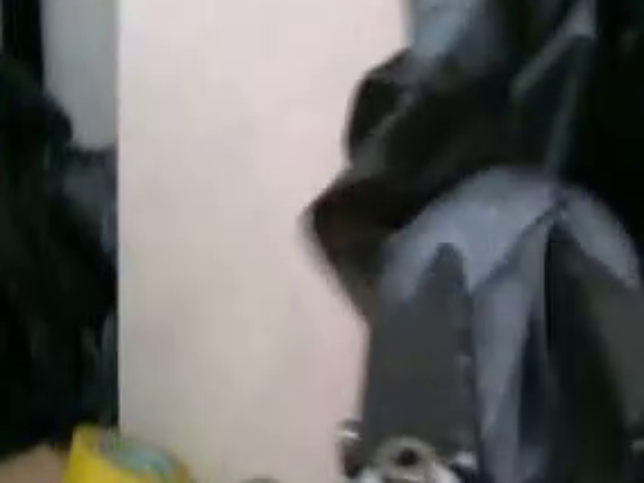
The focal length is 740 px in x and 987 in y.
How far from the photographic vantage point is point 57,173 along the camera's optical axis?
979 millimetres

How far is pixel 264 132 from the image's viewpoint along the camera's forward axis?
0.682 m

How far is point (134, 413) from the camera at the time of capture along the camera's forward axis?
2.840 ft

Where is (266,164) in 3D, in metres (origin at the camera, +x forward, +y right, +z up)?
(0.684, -0.048, 0.052)

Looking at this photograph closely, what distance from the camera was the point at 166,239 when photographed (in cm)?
79.2

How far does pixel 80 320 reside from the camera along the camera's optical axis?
3.022 ft

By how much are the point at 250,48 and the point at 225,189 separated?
0.106 m

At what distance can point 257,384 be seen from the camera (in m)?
0.726

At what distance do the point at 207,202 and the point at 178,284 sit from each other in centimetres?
8.4

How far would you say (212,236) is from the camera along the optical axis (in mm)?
746

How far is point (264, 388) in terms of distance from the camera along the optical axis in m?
0.720

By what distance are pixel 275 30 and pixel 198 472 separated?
36.4 centimetres

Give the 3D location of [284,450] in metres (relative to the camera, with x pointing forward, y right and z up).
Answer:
(0.710, -0.035, -0.150)

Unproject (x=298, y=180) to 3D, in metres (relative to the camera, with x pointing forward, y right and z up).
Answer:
(0.660, -0.019, 0.040)

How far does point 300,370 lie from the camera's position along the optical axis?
68.4 centimetres

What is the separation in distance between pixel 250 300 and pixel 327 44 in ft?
0.670
